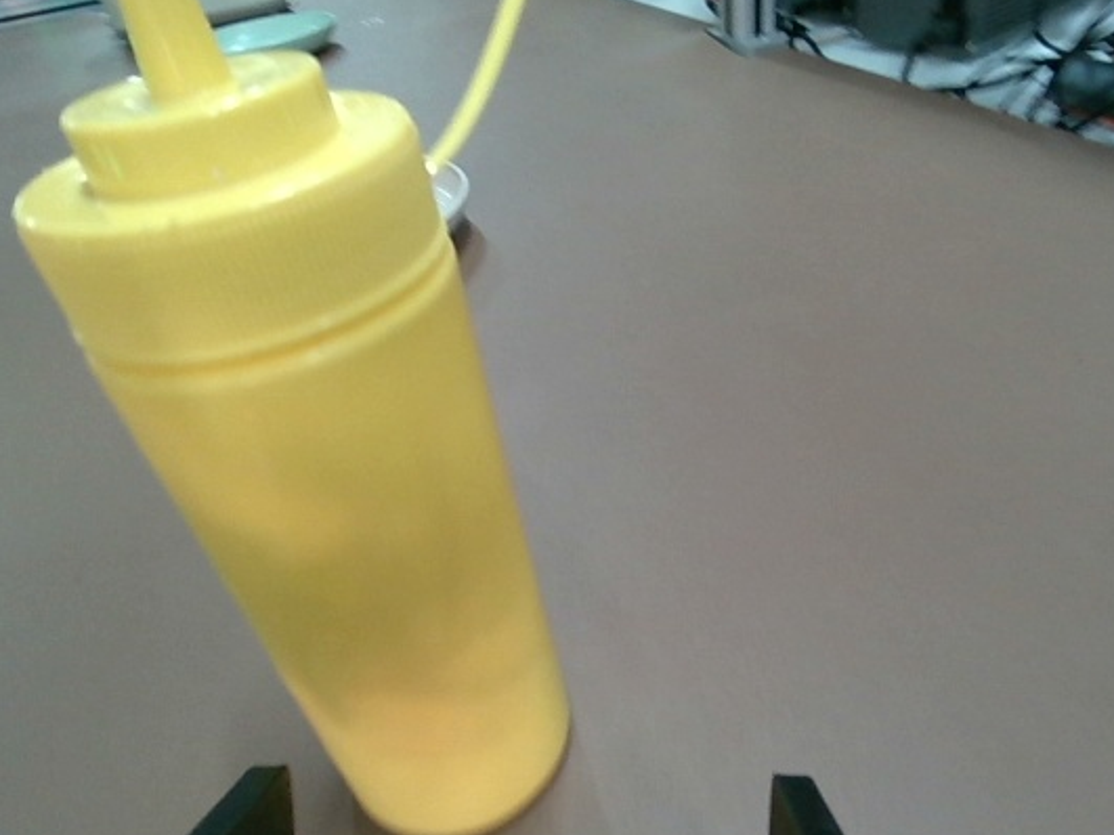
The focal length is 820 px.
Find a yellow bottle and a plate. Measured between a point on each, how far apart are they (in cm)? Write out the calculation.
Yellow bottle: pixel (240, 246), depth ~ 10.6 cm
Plate: pixel (305, 30), depth ~ 96.3 cm
Offset across the image ~ 60.4 cm
Depth offset = 96.3 - 10.6 = 85.7 cm
Distance = sqrt(offset across the image**2 + depth offset**2) = sqrt(60.4**2 + 85.7**2) = 104.8 cm
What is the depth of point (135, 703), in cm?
25.6
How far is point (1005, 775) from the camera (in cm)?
20.1
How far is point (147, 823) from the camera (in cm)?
22.3
